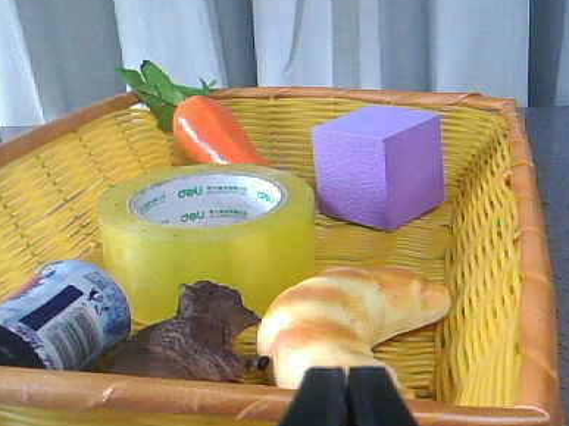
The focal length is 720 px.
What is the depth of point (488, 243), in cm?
34.4
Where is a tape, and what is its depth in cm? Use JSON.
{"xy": [155, 246], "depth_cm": 33.1}
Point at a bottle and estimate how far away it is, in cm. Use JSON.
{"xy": [71, 312], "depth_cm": 29.1}
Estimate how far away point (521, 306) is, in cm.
24.2
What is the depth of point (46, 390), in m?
0.195
